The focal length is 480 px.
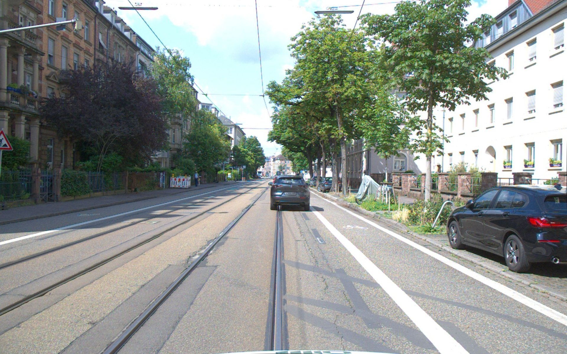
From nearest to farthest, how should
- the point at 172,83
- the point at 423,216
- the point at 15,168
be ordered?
the point at 423,216, the point at 15,168, the point at 172,83

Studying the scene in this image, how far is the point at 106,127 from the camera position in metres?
29.8

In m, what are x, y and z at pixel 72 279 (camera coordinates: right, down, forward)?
(-3.19, 1.48, 7.03)

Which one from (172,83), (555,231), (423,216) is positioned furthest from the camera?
(172,83)

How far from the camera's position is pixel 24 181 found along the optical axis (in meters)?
21.3

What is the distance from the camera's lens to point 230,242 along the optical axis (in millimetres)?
11027

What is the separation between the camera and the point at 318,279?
713cm

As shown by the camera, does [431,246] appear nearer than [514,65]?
Yes

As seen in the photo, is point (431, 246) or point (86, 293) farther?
point (431, 246)

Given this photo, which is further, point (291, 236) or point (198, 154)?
point (198, 154)

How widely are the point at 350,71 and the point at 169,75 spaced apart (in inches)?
866

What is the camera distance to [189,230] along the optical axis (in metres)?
13.1

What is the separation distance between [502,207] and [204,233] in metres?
7.37

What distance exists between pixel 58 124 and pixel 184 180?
1851cm

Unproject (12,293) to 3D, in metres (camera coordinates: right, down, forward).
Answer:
(-3.51, 1.45, 6.08)

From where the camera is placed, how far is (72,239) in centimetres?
1120

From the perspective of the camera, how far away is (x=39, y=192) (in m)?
21.6

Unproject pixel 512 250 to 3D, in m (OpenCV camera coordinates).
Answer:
(3.98, 1.30, 8.47)

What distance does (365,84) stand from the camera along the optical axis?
35.8m

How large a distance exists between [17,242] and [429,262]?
28.9 ft

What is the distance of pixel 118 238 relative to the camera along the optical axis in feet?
37.3

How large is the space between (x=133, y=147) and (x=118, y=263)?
25894 millimetres

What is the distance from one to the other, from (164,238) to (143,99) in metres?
23.5
